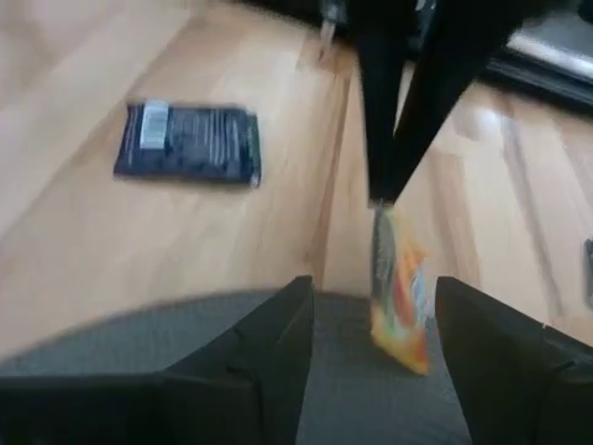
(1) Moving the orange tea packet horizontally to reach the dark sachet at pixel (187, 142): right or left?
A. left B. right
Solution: A
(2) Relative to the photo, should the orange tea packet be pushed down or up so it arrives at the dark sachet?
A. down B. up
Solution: B
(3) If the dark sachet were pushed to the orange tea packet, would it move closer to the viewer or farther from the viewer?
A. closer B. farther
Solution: A
